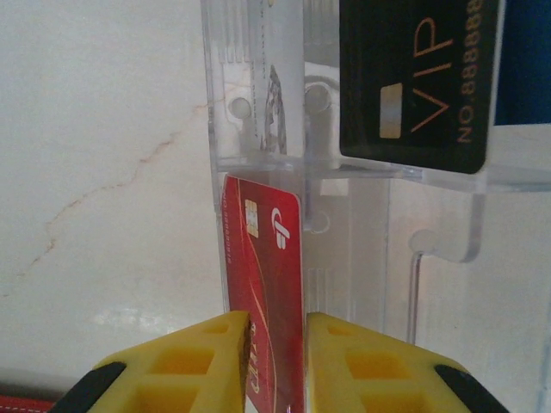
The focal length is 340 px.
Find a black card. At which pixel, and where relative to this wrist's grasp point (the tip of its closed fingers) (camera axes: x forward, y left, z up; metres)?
(413,77), offset (-0.033, -0.024, 0.057)

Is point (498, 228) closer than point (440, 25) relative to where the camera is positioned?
No

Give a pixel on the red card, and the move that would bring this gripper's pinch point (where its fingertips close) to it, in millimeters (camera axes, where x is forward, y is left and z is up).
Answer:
(263, 249), offset (-2, 4, 22)

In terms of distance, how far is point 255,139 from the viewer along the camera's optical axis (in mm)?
118

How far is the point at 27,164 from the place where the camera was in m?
0.13

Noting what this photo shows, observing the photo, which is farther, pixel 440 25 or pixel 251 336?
pixel 251 336

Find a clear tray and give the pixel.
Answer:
[250,86]

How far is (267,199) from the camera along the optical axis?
87mm

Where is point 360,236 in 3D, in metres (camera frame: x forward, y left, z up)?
(0.129, -0.033, -0.011)

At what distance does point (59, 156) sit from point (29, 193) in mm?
20

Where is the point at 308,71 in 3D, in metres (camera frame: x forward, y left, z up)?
(0.114, -0.012, 0.046)

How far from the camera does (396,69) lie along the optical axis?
0.214ft

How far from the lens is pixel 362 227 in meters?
0.13

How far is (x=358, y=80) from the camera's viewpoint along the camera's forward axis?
80 mm

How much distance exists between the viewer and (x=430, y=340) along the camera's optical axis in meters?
0.14

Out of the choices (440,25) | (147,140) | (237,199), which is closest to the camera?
(440,25)

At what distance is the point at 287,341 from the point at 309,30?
97mm

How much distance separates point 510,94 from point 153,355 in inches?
3.12

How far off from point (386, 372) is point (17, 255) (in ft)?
0.47

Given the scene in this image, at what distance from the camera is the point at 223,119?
0.12 meters

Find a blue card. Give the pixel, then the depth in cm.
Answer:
[525,60], 5.2 cm
